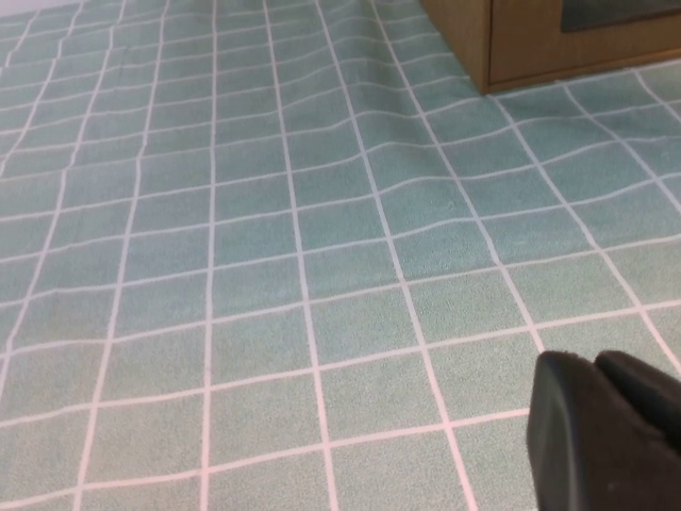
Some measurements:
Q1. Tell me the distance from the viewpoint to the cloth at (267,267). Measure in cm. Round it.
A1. About 29 cm.

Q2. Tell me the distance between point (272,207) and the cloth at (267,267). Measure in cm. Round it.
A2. About 5 cm.

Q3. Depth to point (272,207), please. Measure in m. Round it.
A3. About 0.33 m.

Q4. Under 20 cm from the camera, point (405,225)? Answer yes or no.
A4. No.

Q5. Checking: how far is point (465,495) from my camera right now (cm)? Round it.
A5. About 20 cm.

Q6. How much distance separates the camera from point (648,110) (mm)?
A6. About 336 mm.

